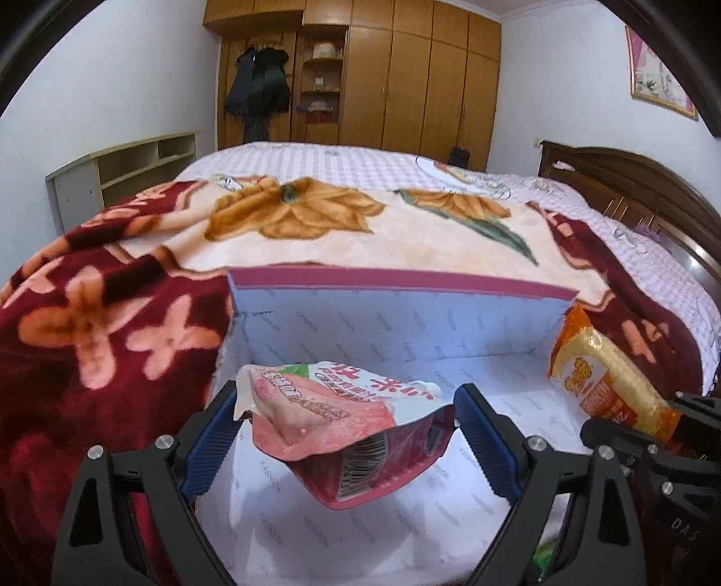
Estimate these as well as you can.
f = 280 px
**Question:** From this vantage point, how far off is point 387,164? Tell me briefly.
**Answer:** I'd say 0.776 metres.

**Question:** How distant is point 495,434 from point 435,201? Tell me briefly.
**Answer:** Somewhere around 0.632 metres.

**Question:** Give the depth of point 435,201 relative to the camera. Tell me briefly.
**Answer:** 0.607 metres from the camera.

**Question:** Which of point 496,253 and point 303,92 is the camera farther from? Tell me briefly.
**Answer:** Point 303,92.

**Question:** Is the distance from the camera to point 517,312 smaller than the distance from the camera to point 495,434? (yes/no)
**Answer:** no

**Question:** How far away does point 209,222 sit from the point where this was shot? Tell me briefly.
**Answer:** Roughly 0.378 metres from the viewpoint.

